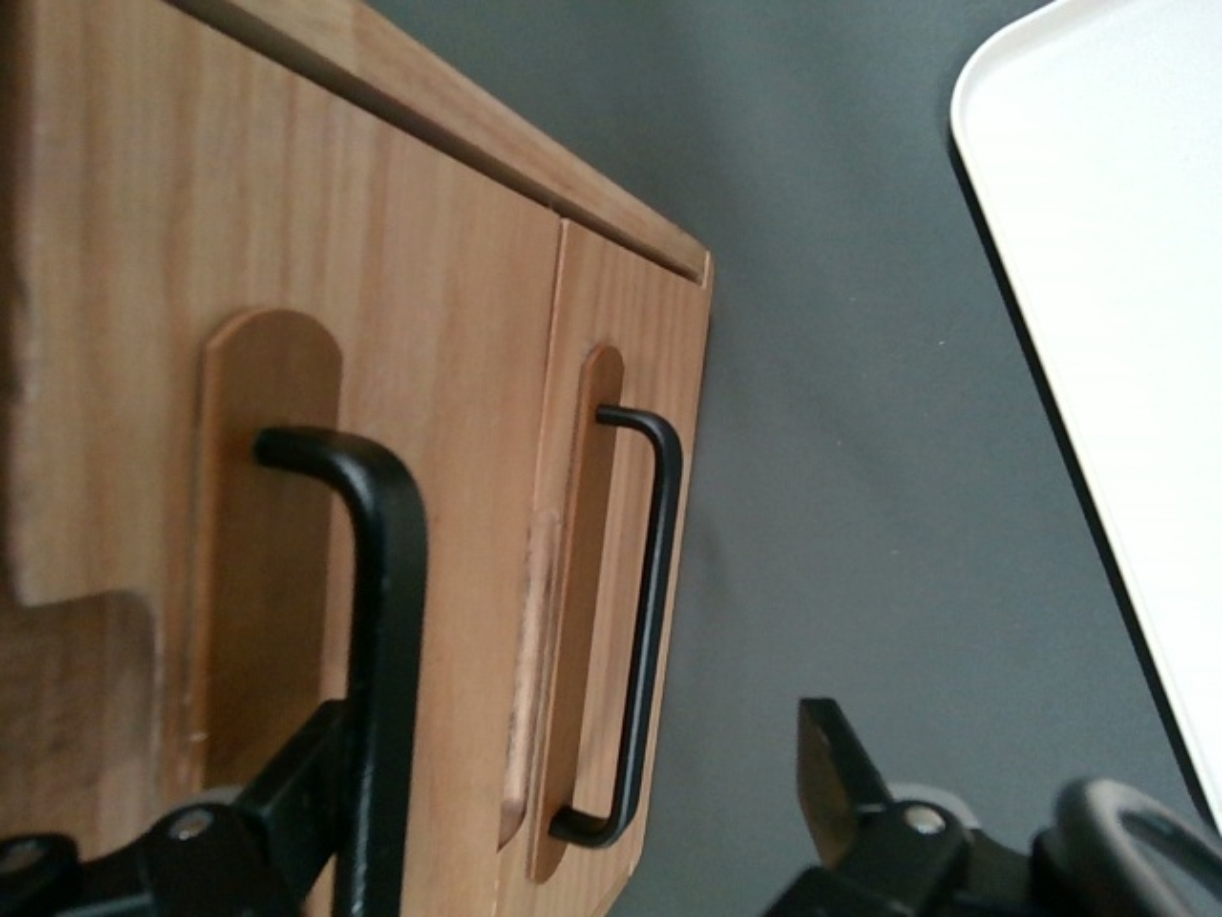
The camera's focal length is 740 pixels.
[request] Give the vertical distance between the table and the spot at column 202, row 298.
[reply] 0.291 m
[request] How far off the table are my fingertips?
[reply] 0.243 m
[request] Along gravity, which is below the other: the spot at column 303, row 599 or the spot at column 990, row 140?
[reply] the spot at column 990, row 140
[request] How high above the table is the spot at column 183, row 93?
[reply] 0.295 m
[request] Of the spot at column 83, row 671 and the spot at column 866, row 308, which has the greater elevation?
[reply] the spot at column 83, row 671
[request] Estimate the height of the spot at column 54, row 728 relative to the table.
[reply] 0.313 m
